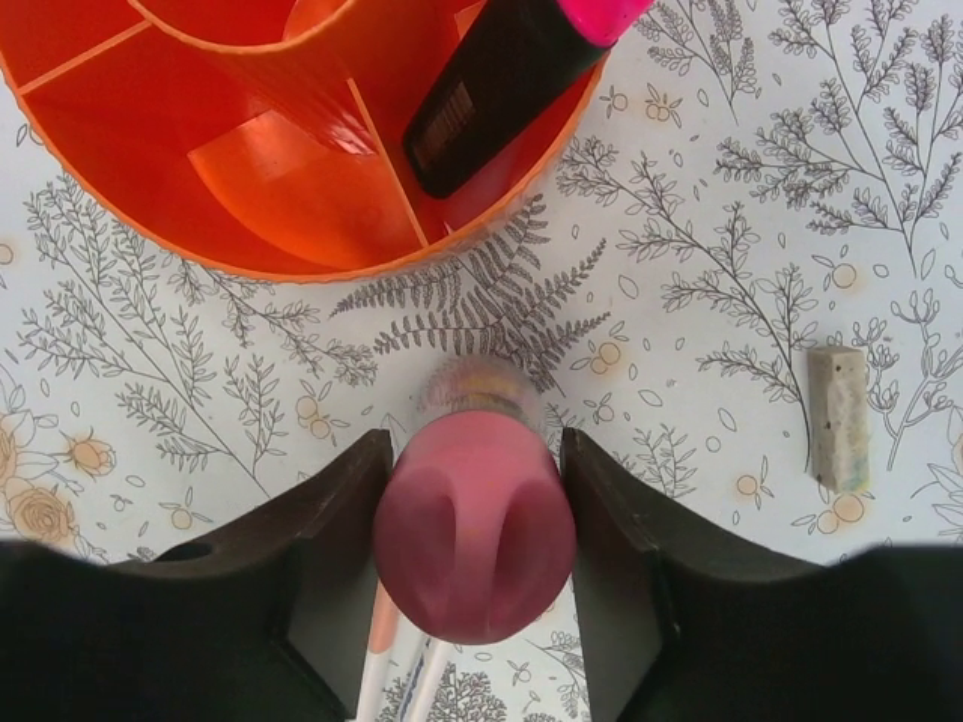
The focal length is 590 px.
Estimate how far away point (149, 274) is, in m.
0.24
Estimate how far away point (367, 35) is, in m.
0.12
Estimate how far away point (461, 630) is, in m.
0.11
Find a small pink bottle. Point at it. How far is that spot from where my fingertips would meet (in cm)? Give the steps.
Where the fingertips would meet: at (476, 443), depth: about 14.9 cm
Small pink bottle: at (473, 519), depth: about 10.6 cm
Ahead = object depth - fingertip depth = 10.6 - 14.9 = -4.3 cm
Right of the fingertips: about 0.0 cm
Down from the fingertips: about 0.8 cm
Straight-line distance = sqrt(ahead^2 + right^2 + down^2) = sqrt((-4.3)^2 + 0.0^2 + 0.8^2) = 4.4 cm
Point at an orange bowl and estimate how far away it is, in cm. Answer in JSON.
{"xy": [235, 128], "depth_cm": 20.3}
